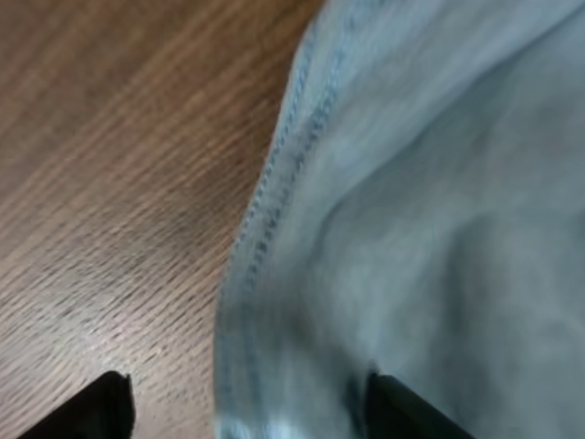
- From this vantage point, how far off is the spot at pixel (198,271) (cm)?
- The range from the camera to the spot at pixel (198,271) is 11.9 cm.
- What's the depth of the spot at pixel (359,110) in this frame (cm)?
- The distance from the camera to the spot at pixel (359,110) is 10.1 cm.
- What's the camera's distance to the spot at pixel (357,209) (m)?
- From the lens, the spot at pixel (357,209) is about 0.105 m away.
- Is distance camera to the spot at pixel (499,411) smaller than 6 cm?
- no
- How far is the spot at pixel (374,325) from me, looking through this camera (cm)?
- The spot at pixel (374,325) appears at a camera distance of 10.7 cm.
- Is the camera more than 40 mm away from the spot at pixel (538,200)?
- yes
